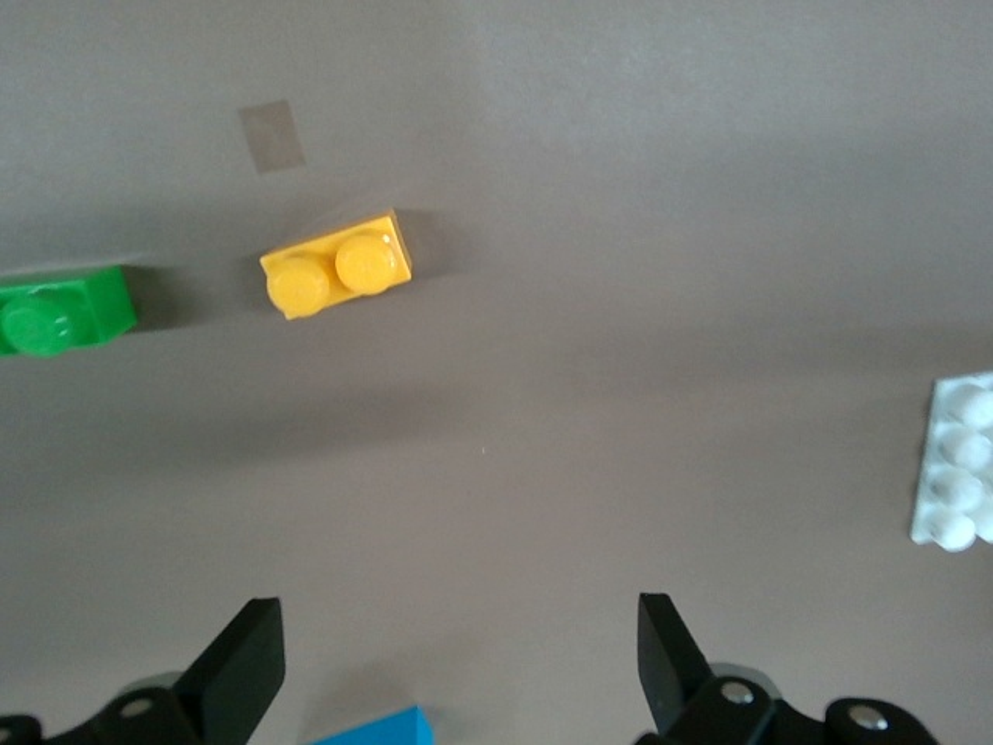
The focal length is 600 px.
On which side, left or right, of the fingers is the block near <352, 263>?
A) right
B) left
B

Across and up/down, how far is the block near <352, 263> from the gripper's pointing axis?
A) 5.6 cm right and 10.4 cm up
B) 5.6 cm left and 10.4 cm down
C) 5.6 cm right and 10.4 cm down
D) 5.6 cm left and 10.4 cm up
D

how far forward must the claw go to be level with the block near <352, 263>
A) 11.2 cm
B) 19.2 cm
A

